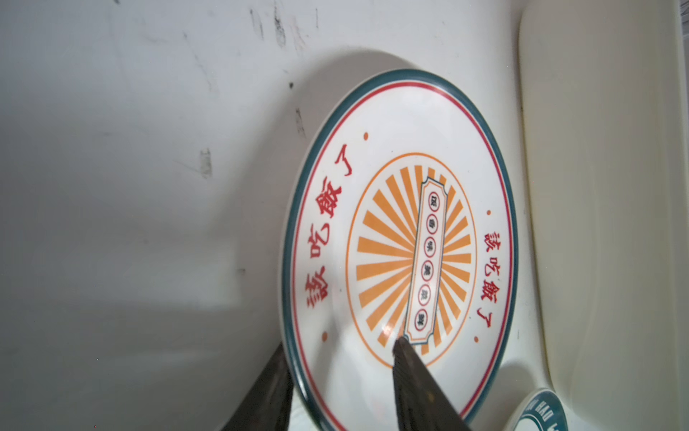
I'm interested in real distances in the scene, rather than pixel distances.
range the spot at [353, 212] to the spot at [411, 208]:
3.8cm
the spot at [159, 152] camera range:
7.5cm
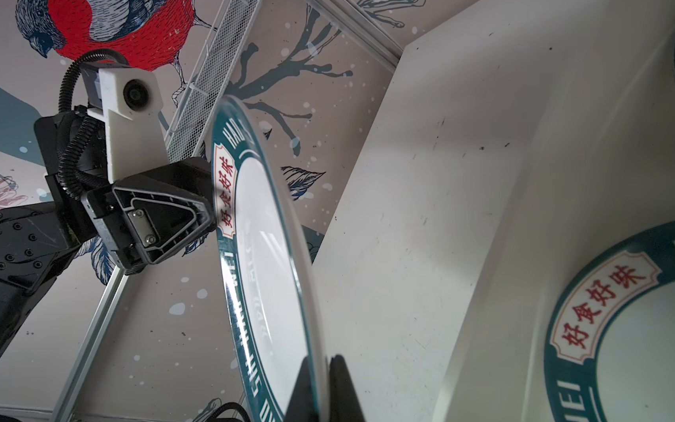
range the spot at [636, 258] to the spot at [373, 403]:
28.8cm
the spot at [373, 403] camera range:
33.1cm
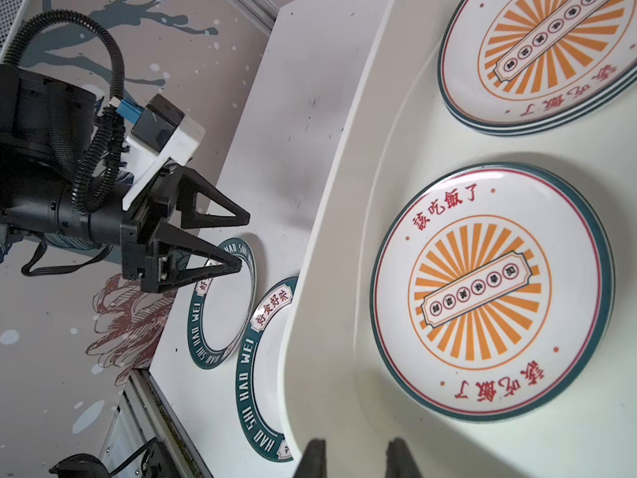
range the spot at [417, 66] to the spot at [245, 328]:
35.4cm
the spot at [125, 318] camera range:
72.8cm
